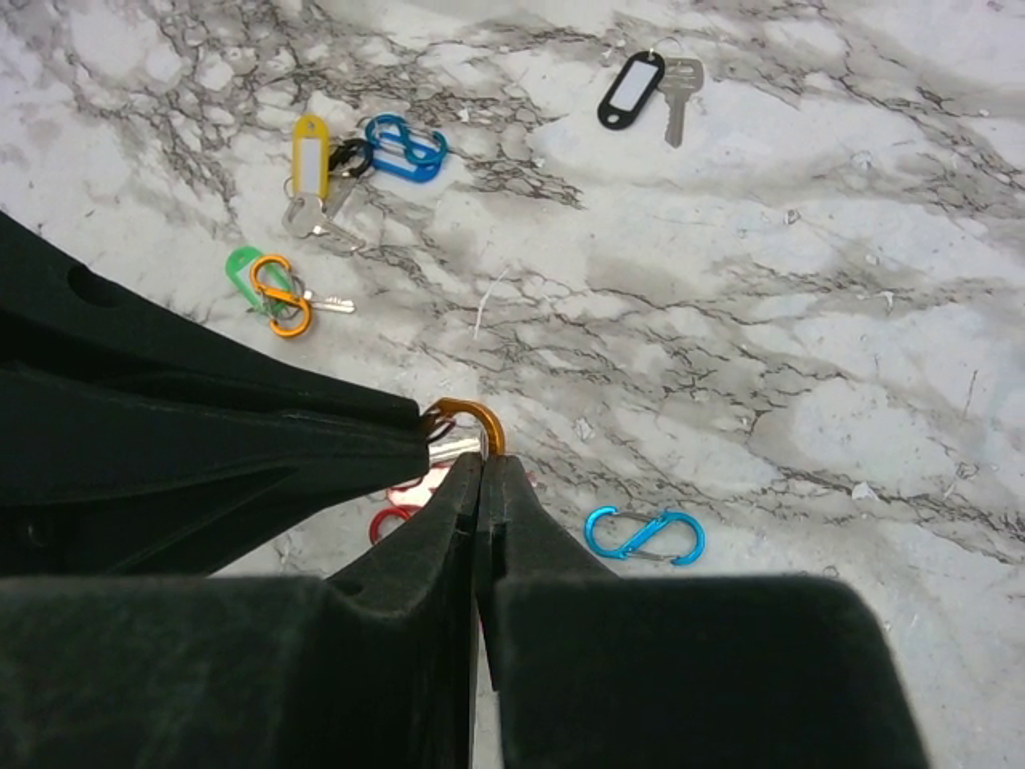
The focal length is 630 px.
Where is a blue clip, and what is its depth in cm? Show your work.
Position in the image: (631, 548)
Opposite edges: (584, 528), (704, 541)
Span in pixels = sqrt((704 - 584)^2 + (541 - 528)^2) = 121 px
Physical span ≈ 5.2 cm
Depth = focal length * physical span / span in pixels = 630 * 5.2 / 121 = 27.1 cm
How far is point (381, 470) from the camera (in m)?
0.151
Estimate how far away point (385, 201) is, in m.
0.350
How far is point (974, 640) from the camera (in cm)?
24.8
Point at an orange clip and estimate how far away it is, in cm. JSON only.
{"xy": [268, 292], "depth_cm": 33.8}
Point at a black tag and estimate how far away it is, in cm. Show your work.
Position in the image: (643, 72)
Opposite edges: (607, 127), (655, 54)
Span in pixels = sqrt((655 - 607)^2 + (127 - 54)^2) = 87 px
Physical span ≈ 4.9 cm
Depth = focal length * physical span / span in pixels = 630 * 4.9 / 87 = 35.5 cm
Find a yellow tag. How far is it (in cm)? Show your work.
Position in the image: (311, 136)
Opposite edges: (309, 192), (311, 115)
Span in pixels = sqrt((311 - 309)^2 + (192 - 115)^2) = 77 px
Physical span ≈ 4.1 cm
Depth = focal length * physical span / span in pixels = 630 * 4.1 / 77 = 33.5 cm
